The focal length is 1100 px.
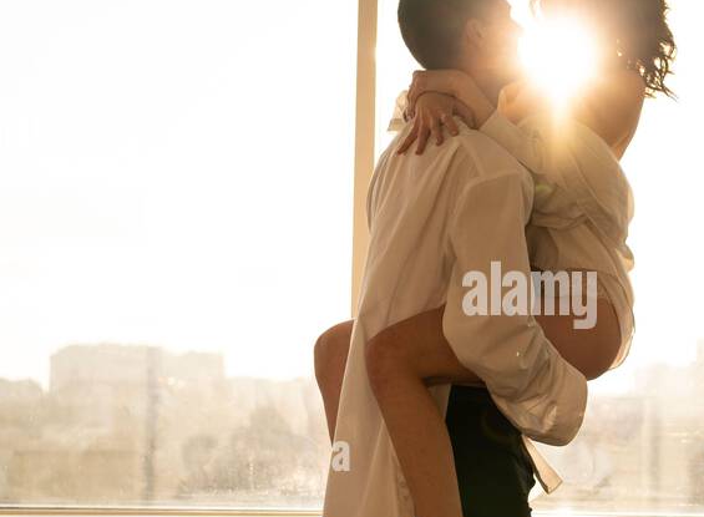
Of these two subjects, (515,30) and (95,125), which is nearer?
(515,30)

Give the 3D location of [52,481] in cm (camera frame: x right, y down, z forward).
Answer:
(-60, 45, 231)

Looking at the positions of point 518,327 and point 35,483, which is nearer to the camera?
point 518,327

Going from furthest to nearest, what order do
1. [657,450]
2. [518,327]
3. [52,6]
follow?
[52,6]
[657,450]
[518,327]

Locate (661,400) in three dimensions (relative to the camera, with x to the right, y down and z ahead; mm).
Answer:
(609, 279, 2097)

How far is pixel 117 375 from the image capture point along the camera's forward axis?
2.33 metres

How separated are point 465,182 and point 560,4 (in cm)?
44

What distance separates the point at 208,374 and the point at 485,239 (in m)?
1.03

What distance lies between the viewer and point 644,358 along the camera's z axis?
212cm

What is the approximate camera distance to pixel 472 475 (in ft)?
4.76

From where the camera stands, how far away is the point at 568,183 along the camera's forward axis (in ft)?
4.95

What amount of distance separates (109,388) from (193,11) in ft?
2.63

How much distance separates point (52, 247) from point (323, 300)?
567 mm

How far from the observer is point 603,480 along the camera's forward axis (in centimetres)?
209

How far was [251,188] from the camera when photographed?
2.35m

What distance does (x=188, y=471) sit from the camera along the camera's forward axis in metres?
2.28

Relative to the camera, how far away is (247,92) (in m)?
2.39

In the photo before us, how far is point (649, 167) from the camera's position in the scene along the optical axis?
2165 mm

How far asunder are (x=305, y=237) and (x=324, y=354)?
0.65m

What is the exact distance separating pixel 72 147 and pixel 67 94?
113mm

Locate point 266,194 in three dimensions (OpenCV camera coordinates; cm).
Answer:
(-17, -13, 235)

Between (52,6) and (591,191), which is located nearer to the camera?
(591,191)

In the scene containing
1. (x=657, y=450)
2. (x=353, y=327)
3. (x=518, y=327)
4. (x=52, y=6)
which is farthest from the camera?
(x=52, y=6)
